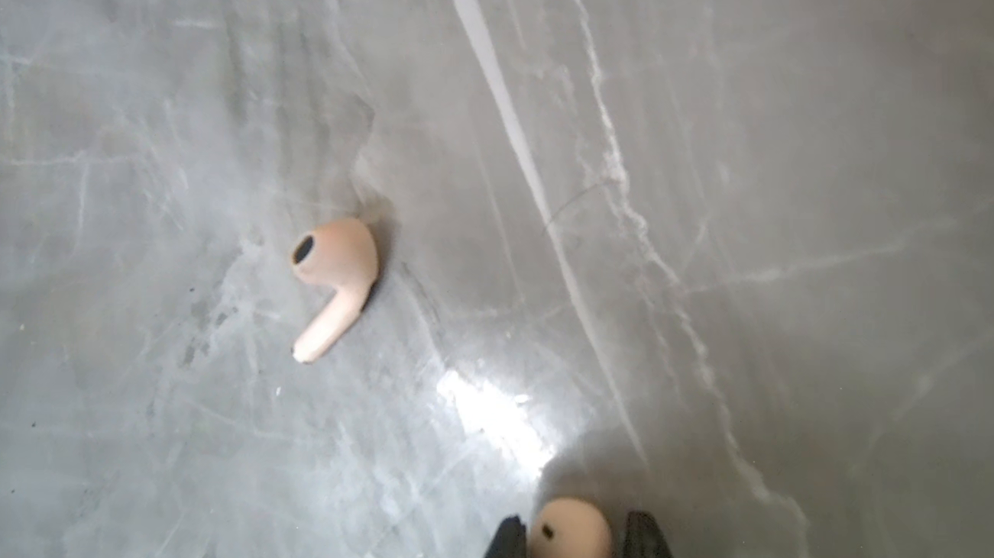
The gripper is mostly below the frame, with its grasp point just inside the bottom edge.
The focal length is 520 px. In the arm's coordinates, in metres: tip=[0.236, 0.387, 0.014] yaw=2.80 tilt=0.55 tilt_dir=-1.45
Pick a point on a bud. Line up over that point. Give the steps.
Bud: at (571, 556)
Spot straight below the gripper: (569, 547)
Offset right in the picture ≈ 0.001 m
Offset up in the picture ≈ -0.001 m
Picture right, in the arm's axes = (cos(yaw), sin(yaw)) = (cos(2.80), sin(2.80)) = (-0.942, 0.335)
Picture up, in the arm's axes = (-sin(yaw), cos(yaw)) = (-0.335, -0.942)
Move = offset right * picture right + offset up * picture up = 0.001 * (-0.942, 0.335) + (-0.001) * (-0.335, -0.942) = (-0.001, 0.001) m
Goal = tip + move = (0.236, 0.387) + (-0.001, 0.001) = (0.235, 0.388) m
Distance to move = sqrt((-0.001)^2 + 0.001^2) = 0.001 m
Lined up to begin with (within 0.02 m)? 0.001 < 0.02, so yes
